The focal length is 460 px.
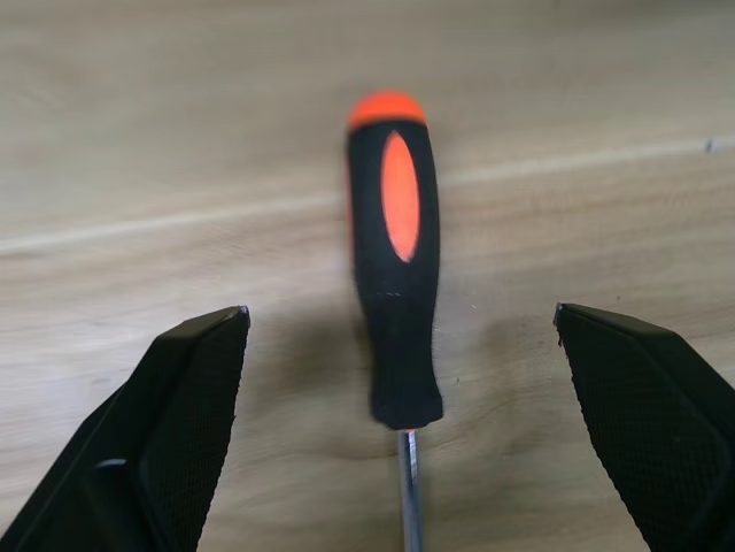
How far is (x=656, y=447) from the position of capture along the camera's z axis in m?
0.068

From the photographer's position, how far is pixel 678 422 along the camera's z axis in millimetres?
64

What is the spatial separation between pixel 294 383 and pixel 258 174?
6.7 cm

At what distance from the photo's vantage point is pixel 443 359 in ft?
0.448

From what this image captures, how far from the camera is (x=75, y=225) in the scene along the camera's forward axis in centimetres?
14.0

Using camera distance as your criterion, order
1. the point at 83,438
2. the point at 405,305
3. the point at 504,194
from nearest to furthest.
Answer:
the point at 83,438 → the point at 405,305 → the point at 504,194

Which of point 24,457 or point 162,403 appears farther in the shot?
point 24,457

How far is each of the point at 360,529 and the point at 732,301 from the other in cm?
13.3

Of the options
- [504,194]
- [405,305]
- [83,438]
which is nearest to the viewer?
[83,438]

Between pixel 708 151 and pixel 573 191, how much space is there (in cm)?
5.2

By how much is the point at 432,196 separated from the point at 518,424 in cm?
7.1

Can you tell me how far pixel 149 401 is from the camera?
0.064m

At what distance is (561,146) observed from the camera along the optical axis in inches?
5.80

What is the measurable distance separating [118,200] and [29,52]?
0.205 feet

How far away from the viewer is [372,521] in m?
0.128

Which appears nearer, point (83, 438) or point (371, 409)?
point (83, 438)

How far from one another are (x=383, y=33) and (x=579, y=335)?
0.119 meters

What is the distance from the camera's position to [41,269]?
0.450 feet

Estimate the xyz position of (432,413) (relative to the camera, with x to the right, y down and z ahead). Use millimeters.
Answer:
(18, 37, 124)

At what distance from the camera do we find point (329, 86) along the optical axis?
15.0cm

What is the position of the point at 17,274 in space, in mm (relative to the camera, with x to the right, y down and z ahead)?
(-106, -1, 136)

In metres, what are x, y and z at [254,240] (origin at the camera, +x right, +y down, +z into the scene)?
(-0.035, -0.012, 0.142)
